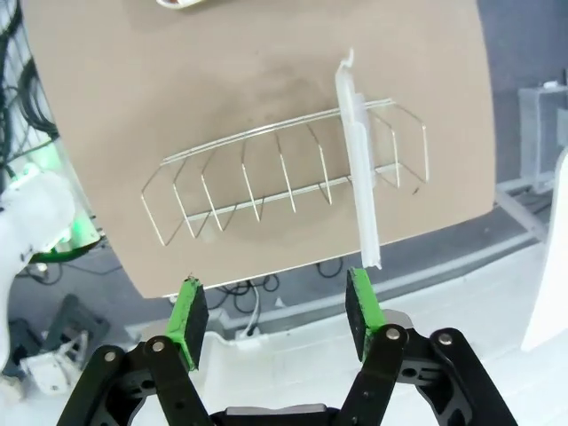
| range to point [493, 256] (metres) | 1.66 |
| less depth (point [215, 273] vs point [271, 373]) | point [215, 273] |
| lens-to-point [284, 356] distance (metres) | 1.74 |
